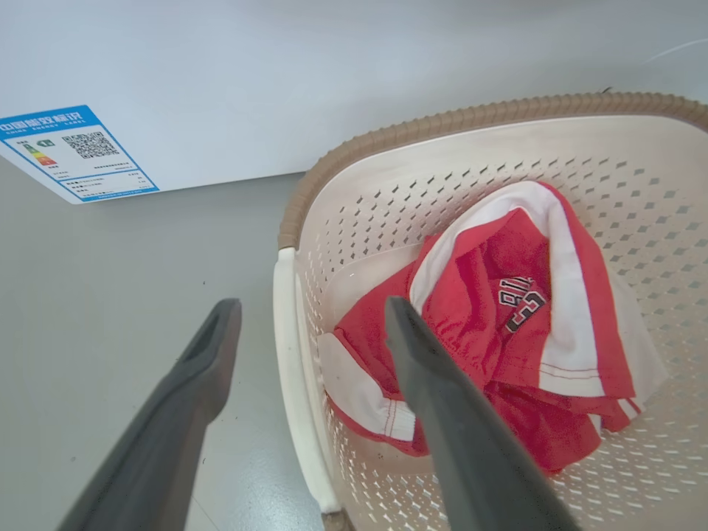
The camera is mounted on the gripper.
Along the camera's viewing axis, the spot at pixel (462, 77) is 27 cm out.
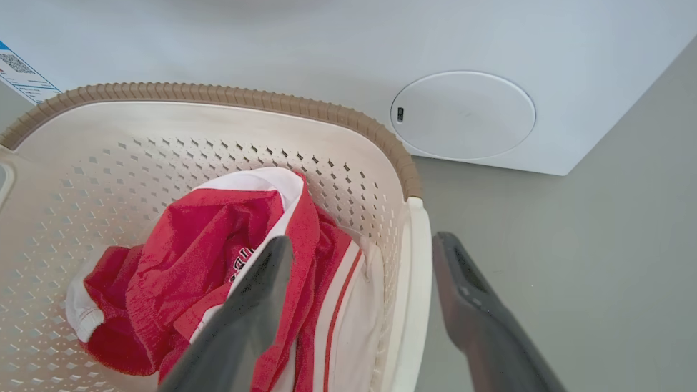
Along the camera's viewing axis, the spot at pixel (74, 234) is 26 cm out.
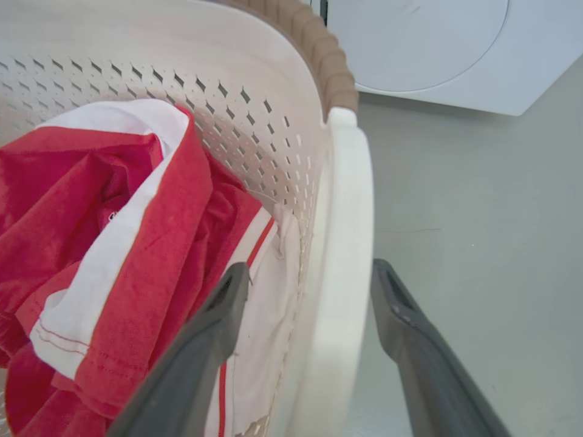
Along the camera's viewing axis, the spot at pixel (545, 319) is 21 cm out.
